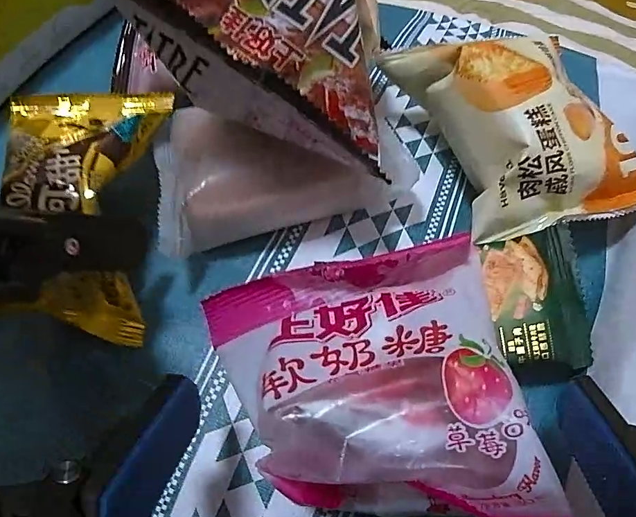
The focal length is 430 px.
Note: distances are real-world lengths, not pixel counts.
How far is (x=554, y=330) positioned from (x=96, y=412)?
17.0 centimetres

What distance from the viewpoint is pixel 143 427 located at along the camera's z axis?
0.082m

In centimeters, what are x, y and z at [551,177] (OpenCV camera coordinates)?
(8.6, -3.0, 13.8)

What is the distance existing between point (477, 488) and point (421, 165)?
14.7 centimetres

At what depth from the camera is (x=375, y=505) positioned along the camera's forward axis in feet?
0.337

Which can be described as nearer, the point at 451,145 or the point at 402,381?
the point at 402,381

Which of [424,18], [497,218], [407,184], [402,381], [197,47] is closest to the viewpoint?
[402,381]

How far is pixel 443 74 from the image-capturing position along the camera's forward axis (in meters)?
0.170

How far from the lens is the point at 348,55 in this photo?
0.433ft

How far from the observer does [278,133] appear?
0.145 metres

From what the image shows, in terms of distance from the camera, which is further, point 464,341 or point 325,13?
point 325,13

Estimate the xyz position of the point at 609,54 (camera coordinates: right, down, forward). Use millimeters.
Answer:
(499, -367, 554)

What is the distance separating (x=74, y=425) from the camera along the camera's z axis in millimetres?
139

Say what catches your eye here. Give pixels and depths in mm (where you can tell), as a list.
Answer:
- cake packet (548, 132): 137 mm
- pale sealed packet (250, 181): 159 mm
- white chip bag (271, 29): 120 mm
- yellow-green box (14, 16)
- green cracker packet (533, 312): 127 mm
- pink strawberry candy bag (374, 382): 96 mm

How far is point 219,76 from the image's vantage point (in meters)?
0.126

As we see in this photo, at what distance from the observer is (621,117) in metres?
0.198

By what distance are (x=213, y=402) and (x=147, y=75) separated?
14.6 cm
